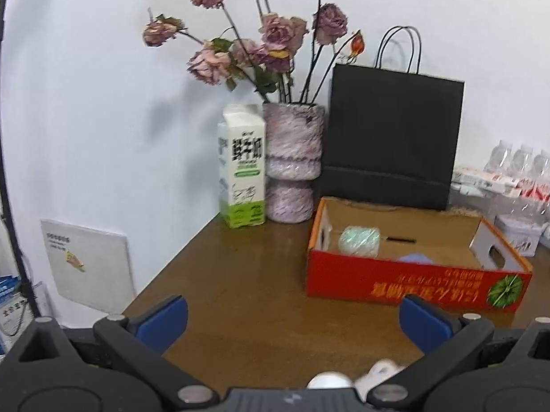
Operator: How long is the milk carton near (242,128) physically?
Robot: About 237 millimetres.
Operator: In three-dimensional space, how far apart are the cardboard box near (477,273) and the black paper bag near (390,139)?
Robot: About 310 millimetres.
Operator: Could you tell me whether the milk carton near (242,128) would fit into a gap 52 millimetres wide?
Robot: No.
